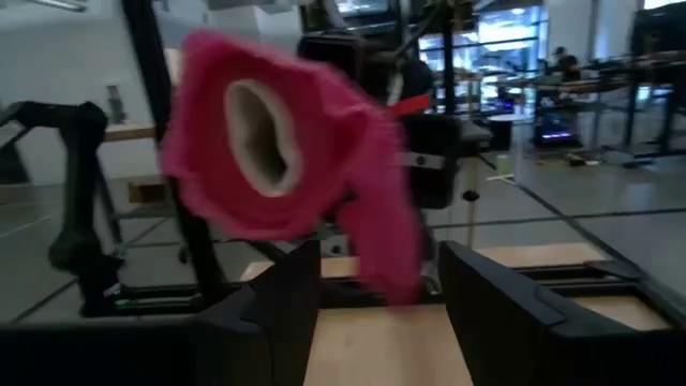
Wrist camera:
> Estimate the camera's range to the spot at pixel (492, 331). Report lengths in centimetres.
Approximately 7.4 cm.
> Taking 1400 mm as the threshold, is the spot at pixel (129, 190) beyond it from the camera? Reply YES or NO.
YES
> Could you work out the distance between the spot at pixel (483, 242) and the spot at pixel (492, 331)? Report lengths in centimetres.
It comes to 261.0 cm.
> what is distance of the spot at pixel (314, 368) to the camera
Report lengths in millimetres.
The depth is 501 mm.
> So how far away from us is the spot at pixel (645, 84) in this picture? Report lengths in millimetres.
That's 3672 mm.
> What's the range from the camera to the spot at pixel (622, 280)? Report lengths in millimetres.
Roughly 577 mm.
